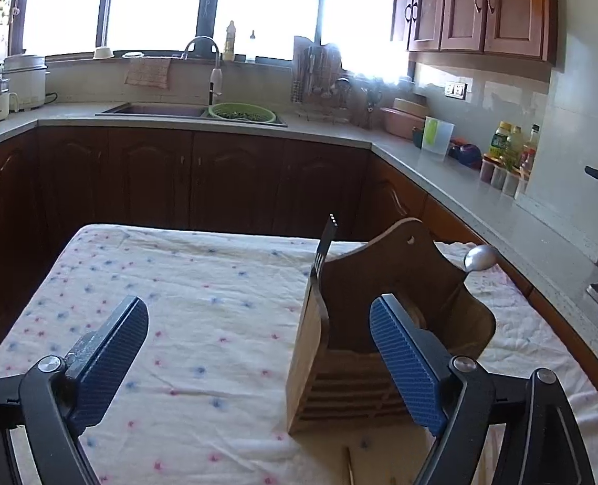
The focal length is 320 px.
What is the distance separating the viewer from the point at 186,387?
0.892 feet

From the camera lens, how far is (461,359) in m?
0.079

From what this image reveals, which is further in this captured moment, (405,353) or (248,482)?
(248,482)

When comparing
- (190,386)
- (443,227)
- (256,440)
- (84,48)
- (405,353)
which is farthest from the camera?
(84,48)

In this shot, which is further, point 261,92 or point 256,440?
point 261,92

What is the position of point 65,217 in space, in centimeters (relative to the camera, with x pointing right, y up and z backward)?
(-104.4, 9.2, -118.5)

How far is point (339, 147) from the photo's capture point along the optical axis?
1254 mm

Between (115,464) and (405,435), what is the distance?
25.6cm

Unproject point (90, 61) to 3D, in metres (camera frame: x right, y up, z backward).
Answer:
(-1.137, 0.999, -1.316)

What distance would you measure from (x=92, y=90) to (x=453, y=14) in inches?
73.23

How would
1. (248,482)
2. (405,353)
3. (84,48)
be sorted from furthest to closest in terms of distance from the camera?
(84,48), (248,482), (405,353)

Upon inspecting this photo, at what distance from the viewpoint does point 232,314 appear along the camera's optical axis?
0.374m

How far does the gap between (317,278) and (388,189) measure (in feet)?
3.196

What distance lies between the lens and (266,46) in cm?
162.2

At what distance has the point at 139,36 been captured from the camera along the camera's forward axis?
1456 millimetres

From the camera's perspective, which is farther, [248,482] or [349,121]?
[349,121]

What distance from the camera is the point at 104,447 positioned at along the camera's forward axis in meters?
0.191

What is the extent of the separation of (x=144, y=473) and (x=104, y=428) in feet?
0.177

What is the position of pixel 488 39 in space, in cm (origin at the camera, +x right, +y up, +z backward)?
(70.6, 68.4, -83.9)

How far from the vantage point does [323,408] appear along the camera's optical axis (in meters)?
0.234

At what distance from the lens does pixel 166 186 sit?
1211mm

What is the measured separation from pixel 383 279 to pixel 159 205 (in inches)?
47.14

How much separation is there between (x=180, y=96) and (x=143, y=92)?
0.693 feet
